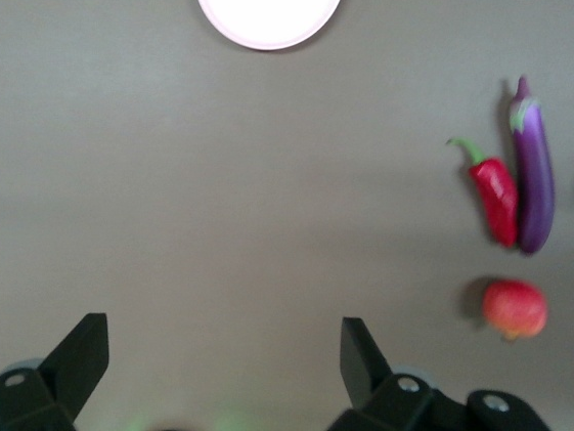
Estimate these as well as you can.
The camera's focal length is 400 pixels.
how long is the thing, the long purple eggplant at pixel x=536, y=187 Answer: 0.232 m
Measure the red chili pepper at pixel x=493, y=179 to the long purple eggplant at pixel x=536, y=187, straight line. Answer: 0.058 m
